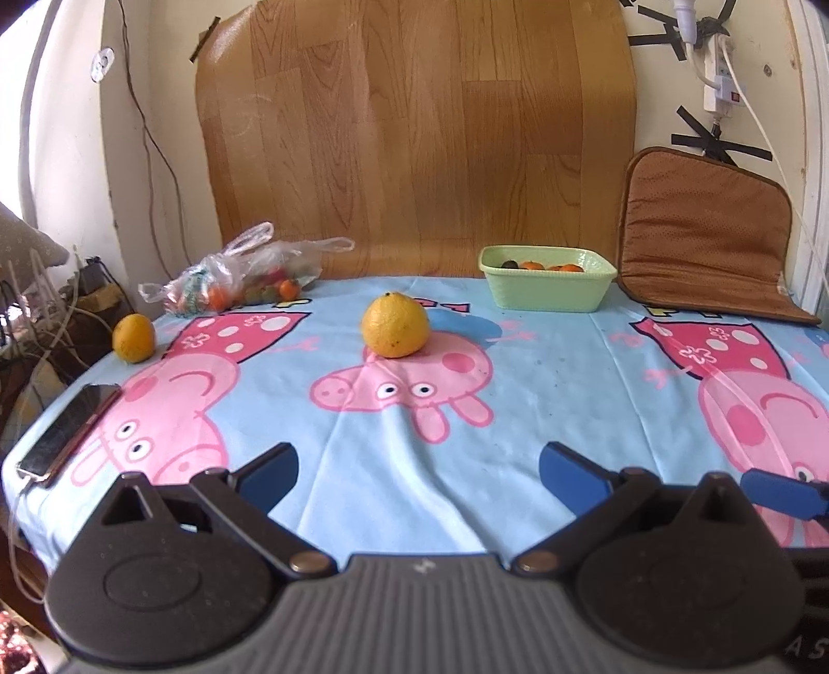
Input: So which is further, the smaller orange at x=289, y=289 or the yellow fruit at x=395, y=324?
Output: The smaller orange is more distant.
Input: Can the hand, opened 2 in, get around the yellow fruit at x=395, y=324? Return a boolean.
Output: False
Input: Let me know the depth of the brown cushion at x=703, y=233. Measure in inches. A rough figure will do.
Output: Roughly 19 in.
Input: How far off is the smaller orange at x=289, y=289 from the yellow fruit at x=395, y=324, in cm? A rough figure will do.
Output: About 27 cm apart.
